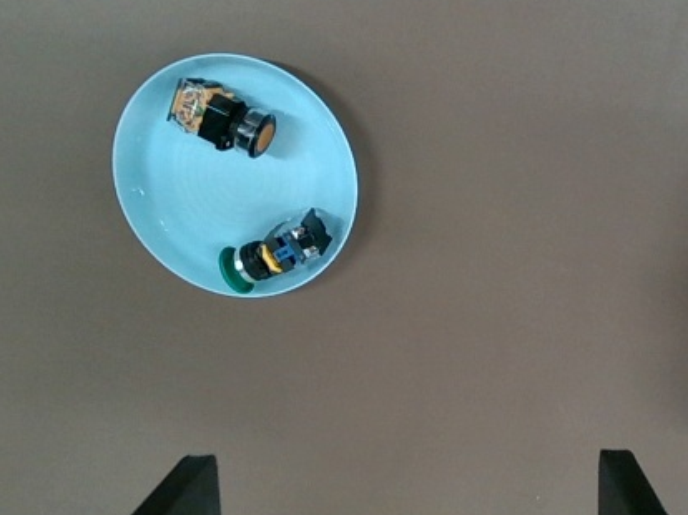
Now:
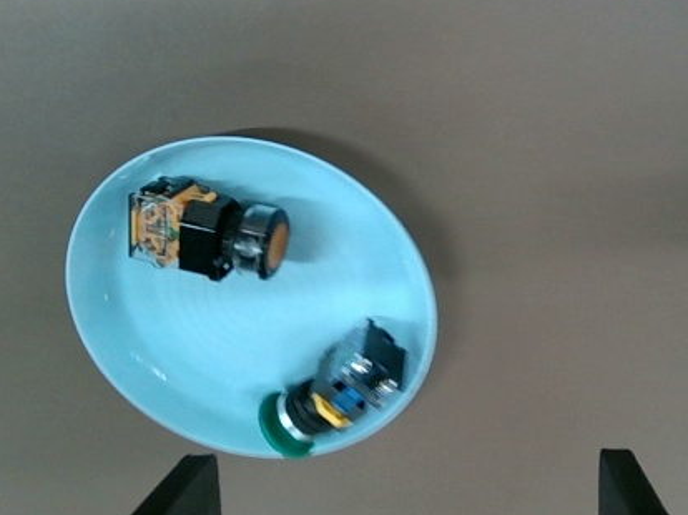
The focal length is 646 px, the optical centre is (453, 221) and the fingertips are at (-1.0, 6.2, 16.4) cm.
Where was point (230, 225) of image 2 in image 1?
[238, 115]
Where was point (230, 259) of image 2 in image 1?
[232, 138]
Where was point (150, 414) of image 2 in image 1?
[144, 244]
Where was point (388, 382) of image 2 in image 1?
[313, 249]
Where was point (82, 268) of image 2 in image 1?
[131, 122]
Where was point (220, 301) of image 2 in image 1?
[214, 173]
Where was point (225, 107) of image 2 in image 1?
[254, 42]
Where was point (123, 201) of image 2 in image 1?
[174, 83]
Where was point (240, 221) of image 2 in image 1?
[244, 114]
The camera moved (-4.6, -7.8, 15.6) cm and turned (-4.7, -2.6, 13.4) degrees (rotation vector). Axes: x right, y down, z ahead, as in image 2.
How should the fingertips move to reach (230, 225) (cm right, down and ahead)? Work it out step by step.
In image 1: (238, 115)
Lens distortion: small
Without the rotation = (238, 115) rotated by (4.7, 2.6, -13.4) degrees = (242, 112)
Parallax in y = 112 - 225 = -113 px
Pixels from centre = 112 - 221 = -109 px
Depth = (focal length * move down - pixels from centre * move ahead) / parallax = (646 * (-7.8) - (-109) * 15.6) / (-113) = (-5038.8 - (-1700.4)) / (-113) = -3338.4 / (-113) = 29.5 cm
Right of the camera = (x - centre x) * depth / focal length = (230 - 453) * 29.5 / 646 = -10.2 cm
Down from the camera = (y - centre y) * depth / focal length = (225 - 221) * 29.5 / 646 = 0.2 cm
Offset = (right, down, depth) - fingertips = (-10.2, 0.2, 29.5) - (-1.0, 6.2, 16.4) = (-9.2, -6.0, 13.1) cm
If I closed now, would that point be between the fingertips? no
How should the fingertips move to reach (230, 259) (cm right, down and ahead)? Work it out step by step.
In image 1: (232, 138)
Lens distortion: small
Without the rotation = (232, 138) rotated by (4.7, 2.6, -13.4) degrees = (243, 136)
Parallax in y = 136 - 259 = -123 px
Pixels from centre = 136 - 221 = -85 px
Depth = (focal length * move down - pixels from centre * move ahead) / parallax = (646 * (-7.8) - (-85) * 15.6) / (-123) = (-5038.8 - (-1326)) / (-123) = -3712.8 / (-123) = 30.2 cm
Right of the camera = (x - centre x) * depth / focal length = (230 - 453) * 30.2 / 646 = -10.4 cm
Down from the camera = (y - centre y) * depth / focal length = (259 - 221) * 30.2 / 646 = 1.8 cm
Offset = (right, down, depth) - fingertips = (-10.4, 1.8, 30.2) - (-1.0, 6.2, 16.4) = (-9.4, -4.4, 13.8) cm
If I closed now, would that point be between the fingertips? no
